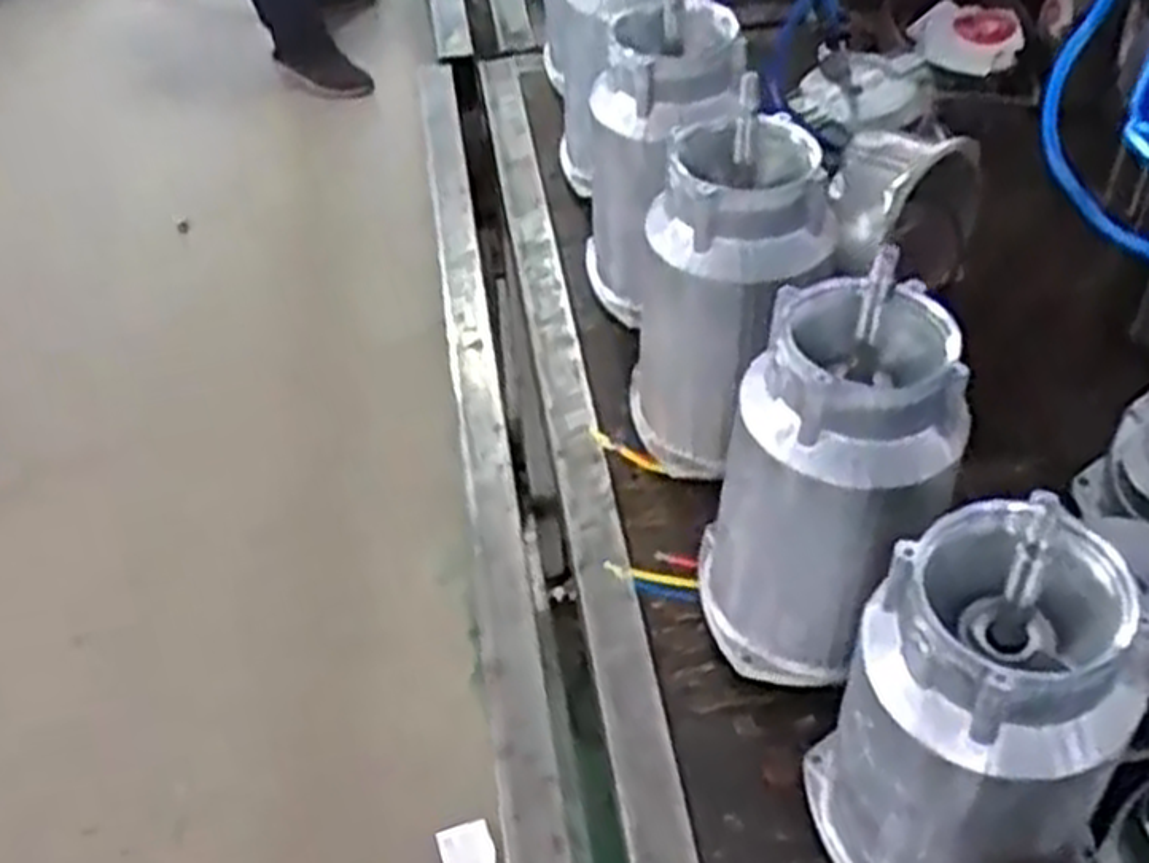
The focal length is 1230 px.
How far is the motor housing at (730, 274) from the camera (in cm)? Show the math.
Opposite edges: (753, 74), (714, 479)
True span: about 26.4 cm
Apparent span = sqrt((753 - 714)^2 + (479 - 74)^2) = 407 px
Distance = focal length * true span / apparent span = 1230 * 26.4 / 407 = 79.8 cm
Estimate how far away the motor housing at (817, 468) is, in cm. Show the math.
Opposite edges: (895, 245), (785, 685)
True span: about 25.3 cm
Apparent span = sqrt((895 - 785)^2 + (685 - 245)^2) = 454 px
Distance = focal length * true span / apparent span = 1230 * 25.3 / 454 = 68.5 cm
